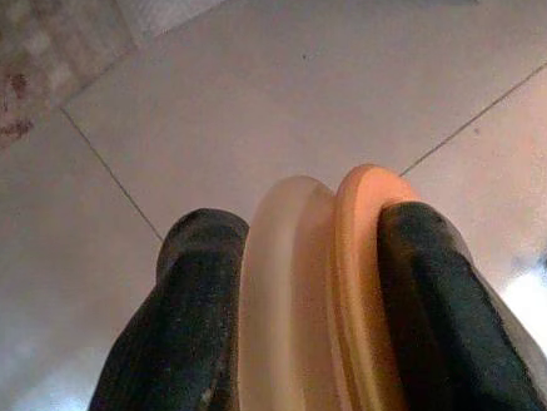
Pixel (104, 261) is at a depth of 66 centimeters.
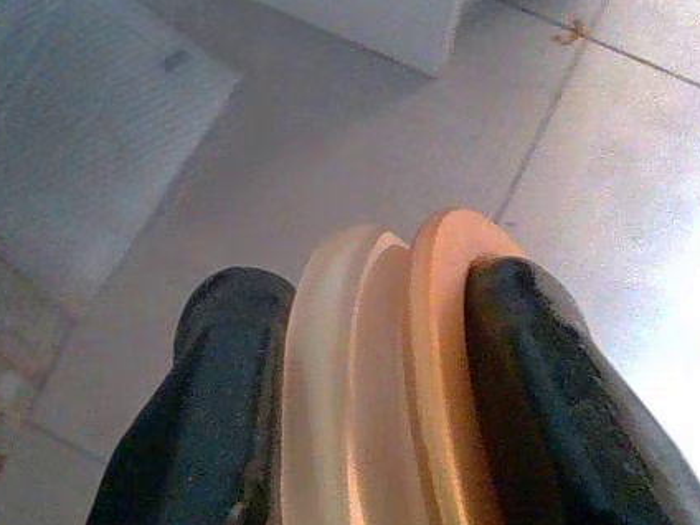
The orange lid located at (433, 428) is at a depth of 7 centimeters.
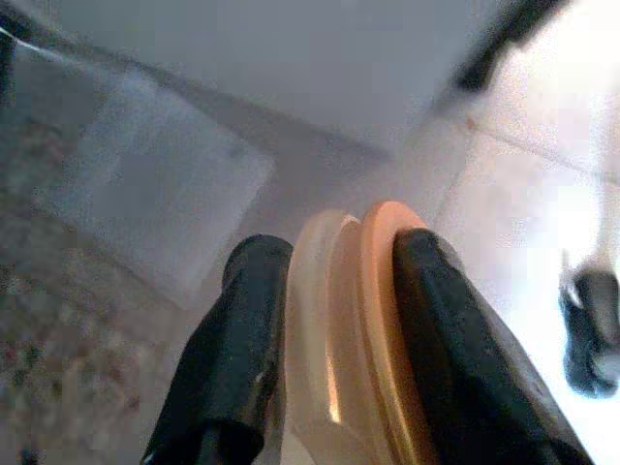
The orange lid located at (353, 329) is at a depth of 7 centimeters.
